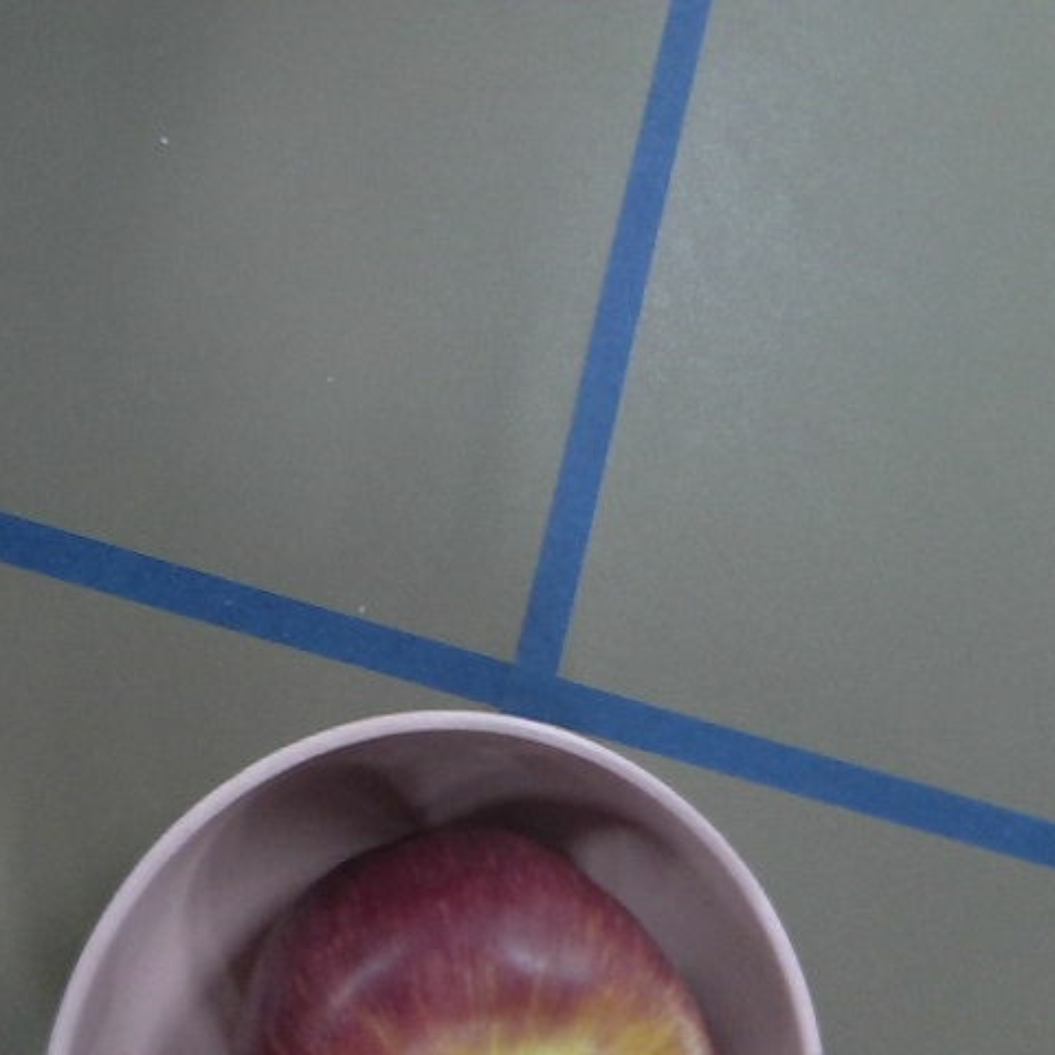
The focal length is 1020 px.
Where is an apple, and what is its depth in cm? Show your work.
Pixel: (456, 939)
Edges: (264, 940), (651, 940)
Apparent span = 651 - 264 = 387 px
Actual span ≈ 6.7 cm
Distance = focal length * actual span / apparent span = 1020 * 6.7 / 387 = 17.7 cm
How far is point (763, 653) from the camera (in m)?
0.230
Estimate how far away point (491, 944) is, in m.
0.163
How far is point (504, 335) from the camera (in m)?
0.233
